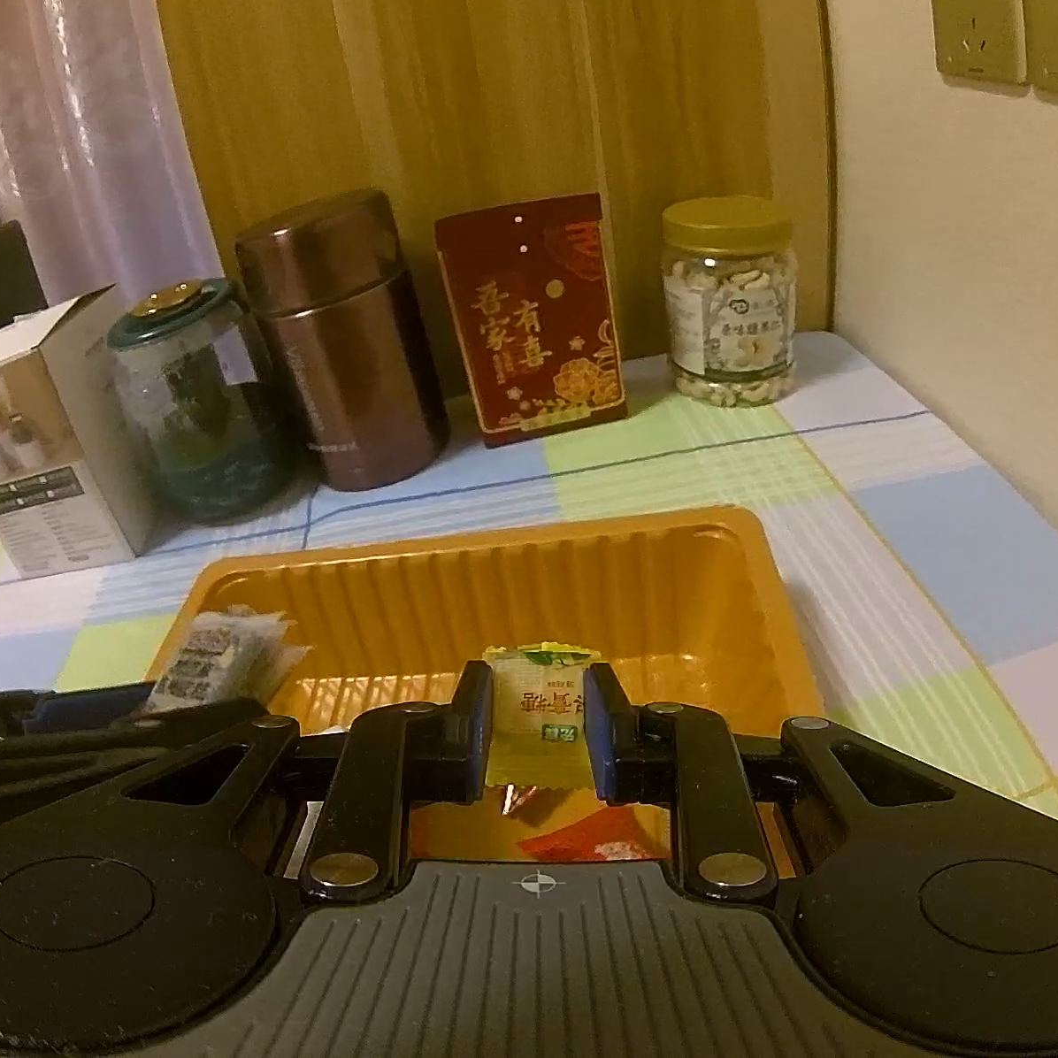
[INFO] object width the brownish snack at (526, 281) (mm): 102
